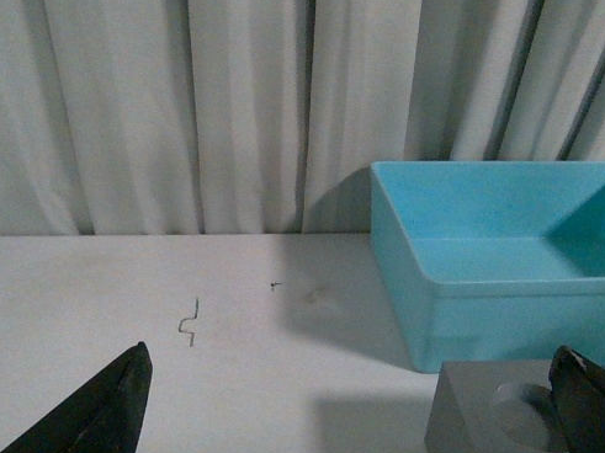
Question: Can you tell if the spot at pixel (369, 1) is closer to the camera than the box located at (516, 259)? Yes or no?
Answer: yes

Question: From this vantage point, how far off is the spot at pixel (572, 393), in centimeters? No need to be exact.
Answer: 9 centimeters

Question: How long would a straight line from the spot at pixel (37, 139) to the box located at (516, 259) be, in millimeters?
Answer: 560 millimeters

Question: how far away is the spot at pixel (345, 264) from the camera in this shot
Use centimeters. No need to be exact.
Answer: 56 centimeters

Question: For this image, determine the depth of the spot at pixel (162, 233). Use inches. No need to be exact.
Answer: 24 inches

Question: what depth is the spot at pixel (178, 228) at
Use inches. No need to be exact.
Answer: 24 inches

